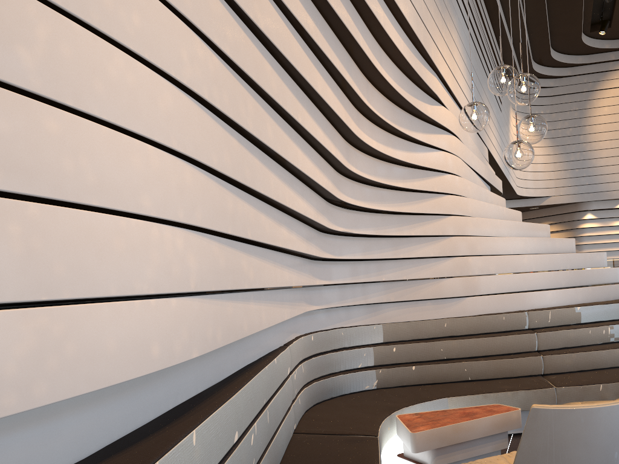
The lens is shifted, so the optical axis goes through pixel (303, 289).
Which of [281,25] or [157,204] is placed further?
[281,25]

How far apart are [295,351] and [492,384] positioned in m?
1.84

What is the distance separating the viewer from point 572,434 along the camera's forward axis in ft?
6.49

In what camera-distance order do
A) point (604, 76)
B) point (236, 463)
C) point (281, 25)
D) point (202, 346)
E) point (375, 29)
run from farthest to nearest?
point (604, 76) > point (375, 29) > point (281, 25) > point (236, 463) > point (202, 346)

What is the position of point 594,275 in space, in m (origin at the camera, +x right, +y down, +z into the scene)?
(3.12, -0.15, 5.71)

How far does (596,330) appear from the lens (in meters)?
4.87

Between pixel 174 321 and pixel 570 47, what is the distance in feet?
40.0

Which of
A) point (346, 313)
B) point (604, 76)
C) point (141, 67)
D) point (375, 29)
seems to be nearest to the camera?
point (141, 67)

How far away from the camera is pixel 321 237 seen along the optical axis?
3.54 m

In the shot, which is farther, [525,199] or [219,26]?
[525,199]

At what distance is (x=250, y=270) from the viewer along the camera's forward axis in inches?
79.4

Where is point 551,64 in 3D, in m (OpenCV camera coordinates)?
(5.23, -4.73, 11.22)

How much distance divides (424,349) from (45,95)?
3948 millimetres

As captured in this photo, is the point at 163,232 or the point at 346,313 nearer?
the point at 163,232

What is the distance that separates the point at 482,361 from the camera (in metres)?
4.48

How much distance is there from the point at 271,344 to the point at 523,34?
8880 millimetres

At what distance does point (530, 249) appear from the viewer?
542 centimetres

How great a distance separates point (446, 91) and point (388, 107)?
1.16m

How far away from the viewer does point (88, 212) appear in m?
1.03

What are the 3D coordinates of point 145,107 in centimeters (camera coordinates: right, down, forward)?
(-36, -42, 122)

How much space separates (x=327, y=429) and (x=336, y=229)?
1.31 metres

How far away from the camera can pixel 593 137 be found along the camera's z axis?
11.4 metres

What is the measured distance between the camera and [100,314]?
1.05 metres
